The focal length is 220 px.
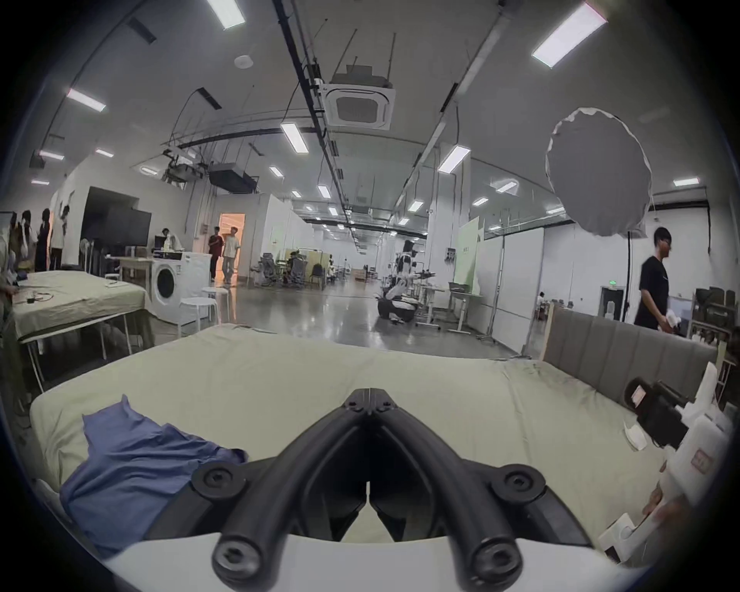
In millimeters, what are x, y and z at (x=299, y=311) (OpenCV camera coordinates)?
(-1328, 268, 3990)

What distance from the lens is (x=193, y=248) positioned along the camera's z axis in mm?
5342

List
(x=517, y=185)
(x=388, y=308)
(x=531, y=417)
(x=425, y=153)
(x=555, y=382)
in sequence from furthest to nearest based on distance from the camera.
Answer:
(x=517, y=185) → (x=425, y=153) → (x=388, y=308) → (x=555, y=382) → (x=531, y=417)

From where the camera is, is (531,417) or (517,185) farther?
(517,185)

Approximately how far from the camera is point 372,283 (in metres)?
7.423

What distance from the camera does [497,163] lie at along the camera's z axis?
5.369 metres

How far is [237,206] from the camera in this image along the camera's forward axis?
19.895 ft

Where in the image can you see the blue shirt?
(132,459)

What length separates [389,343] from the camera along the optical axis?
9.290 feet

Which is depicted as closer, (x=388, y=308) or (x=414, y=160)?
(x=388, y=308)

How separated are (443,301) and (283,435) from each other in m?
5.349

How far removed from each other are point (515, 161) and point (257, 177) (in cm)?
841.2

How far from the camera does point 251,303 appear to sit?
3983mm

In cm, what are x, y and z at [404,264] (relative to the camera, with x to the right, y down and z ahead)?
(65.3, -61.6, 414.8)

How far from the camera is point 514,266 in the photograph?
113.95 inches

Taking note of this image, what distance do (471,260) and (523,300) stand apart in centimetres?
143.9

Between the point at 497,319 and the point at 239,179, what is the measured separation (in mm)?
7497

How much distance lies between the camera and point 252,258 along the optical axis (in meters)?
6.223
